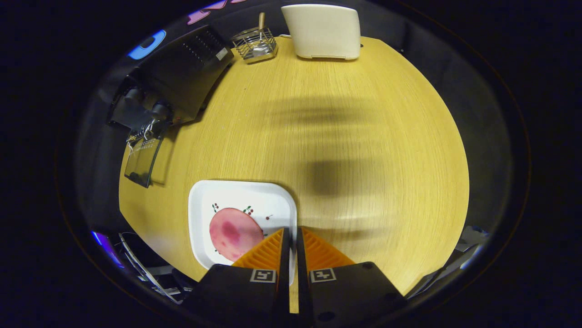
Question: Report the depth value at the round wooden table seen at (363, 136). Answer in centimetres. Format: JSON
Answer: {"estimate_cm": 15}

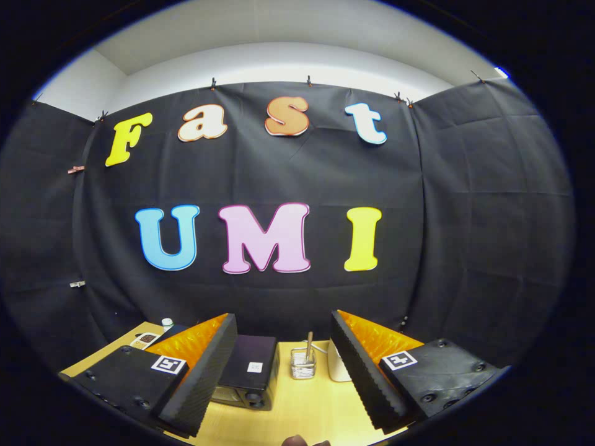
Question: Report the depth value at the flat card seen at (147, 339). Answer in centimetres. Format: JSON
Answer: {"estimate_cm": 52}

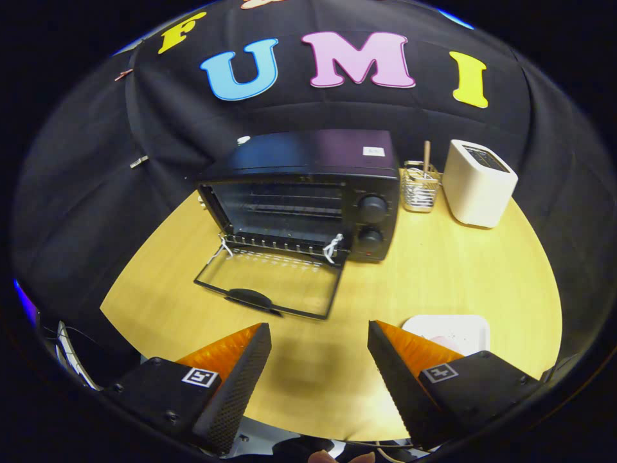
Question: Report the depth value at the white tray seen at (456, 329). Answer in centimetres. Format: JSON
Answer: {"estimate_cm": 22}

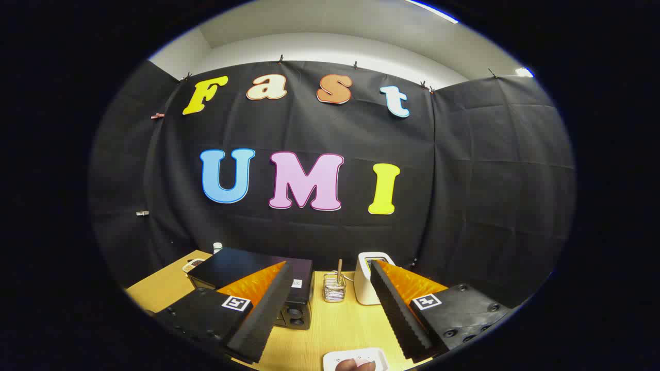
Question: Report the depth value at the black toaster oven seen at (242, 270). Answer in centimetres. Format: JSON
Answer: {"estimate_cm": 36}

